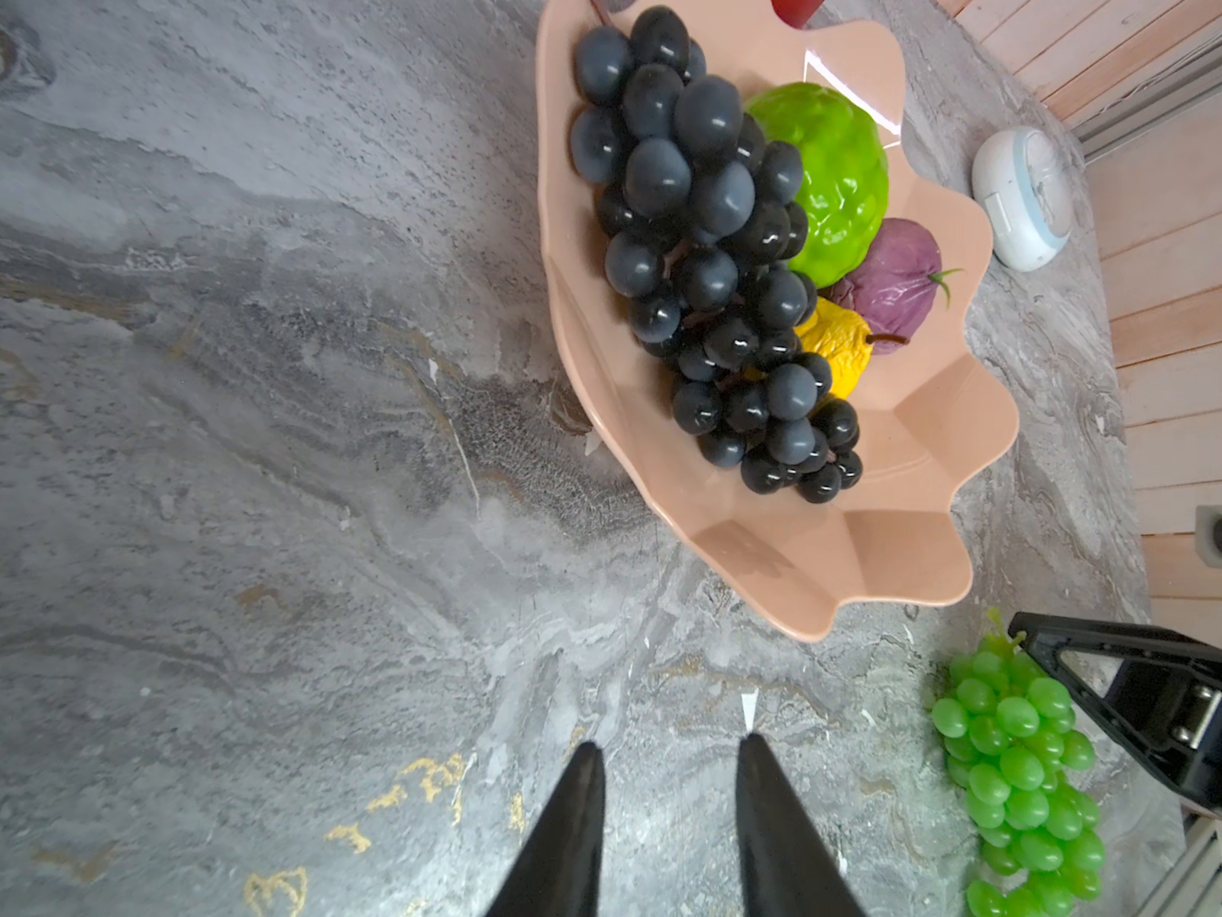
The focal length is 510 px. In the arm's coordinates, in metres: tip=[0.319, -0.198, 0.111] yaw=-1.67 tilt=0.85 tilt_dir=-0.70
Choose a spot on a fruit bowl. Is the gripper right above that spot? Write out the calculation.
Fruit bowl: pixel (803, 558)
Going straight down, the gripper lands at: (507, 686)
Offset right in the image: about 0.102 m
Offset up in the image: about 0.040 m
Image right, in the arm's axes = (cos(yaw), sin(yaw)) = (cos(-1.67), sin(-1.67)) = (-0.099, -0.995)
Image up, in the arm's axes = (-sin(yaw), cos(yaw)) = (0.995, -0.099)
Move = offset right * image right + offset up * image up = 0.102 * (-0.099, -0.995) + 0.040 * (0.995, -0.099) = (0.030, -0.105) m
New position = tip + move = (0.319, -0.198) + (0.030, -0.105) = (0.349, -0.303) m
Distance to move = sqrt(0.030^2 + (-0.105)^2) = 0.109 m
Lined up (within 0.02 m)? 0.109 >= 0.02, so no
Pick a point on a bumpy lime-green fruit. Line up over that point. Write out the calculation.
Bumpy lime-green fruit: pixel (809, 116)
Going straight down, the gripper lands at: (507, 686)
Offset right in the image: about 0.077 m
Offset up in the image: about 0.189 m
Image right, in the arm's axes = (cos(yaw), sin(yaw)) = (cos(-1.67), sin(-1.67)) = (-0.099, -0.995)
Image up, in the arm's axes = (-sin(yaw), cos(yaw)) = (0.995, -0.099)
Move = offset right * image right + offset up * image up = 0.077 * (-0.099, -0.995) + 0.189 * (0.995, -0.099) = (0.180, -0.095) m
New position = tip + move = (0.319, -0.198) + (0.180, -0.095) = (0.499, -0.293) m
Distance to move = sqrt(0.180^2 + (-0.095)^2) = 0.204 m
Lined up already (within 0.02 m)? 0.204 >= 0.02, so no
